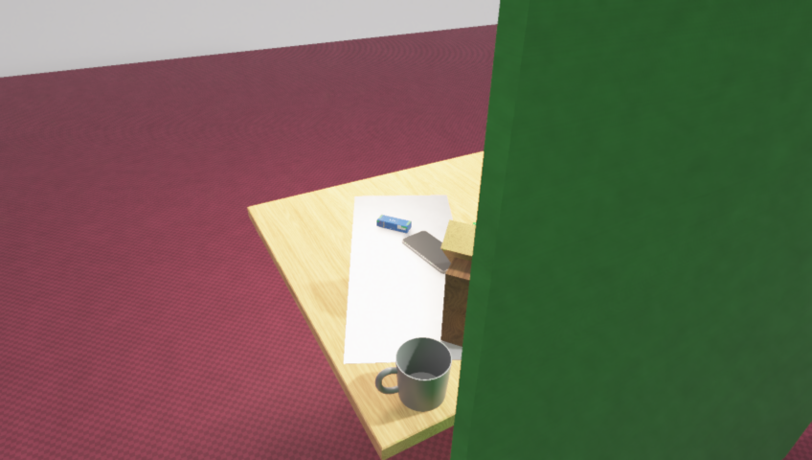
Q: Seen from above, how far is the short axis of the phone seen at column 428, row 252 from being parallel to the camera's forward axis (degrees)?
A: 53 deg
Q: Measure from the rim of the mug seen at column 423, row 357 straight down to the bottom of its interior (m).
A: 0.072 m
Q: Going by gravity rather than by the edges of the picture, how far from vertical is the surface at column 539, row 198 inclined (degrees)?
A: 0 deg
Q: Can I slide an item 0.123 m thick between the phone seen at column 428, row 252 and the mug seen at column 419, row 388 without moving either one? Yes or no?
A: yes
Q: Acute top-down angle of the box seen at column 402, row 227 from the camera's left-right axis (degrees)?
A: 22 deg
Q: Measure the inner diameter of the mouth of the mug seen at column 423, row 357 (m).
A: 0.078 m
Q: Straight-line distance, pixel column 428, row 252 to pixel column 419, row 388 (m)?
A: 0.387 m
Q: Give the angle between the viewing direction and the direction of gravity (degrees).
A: 57 deg
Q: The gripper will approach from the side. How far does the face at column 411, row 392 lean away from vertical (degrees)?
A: 4 deg
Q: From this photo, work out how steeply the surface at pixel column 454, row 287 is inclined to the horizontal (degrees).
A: 90 deg
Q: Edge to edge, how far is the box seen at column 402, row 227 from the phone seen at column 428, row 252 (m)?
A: 0.017 m
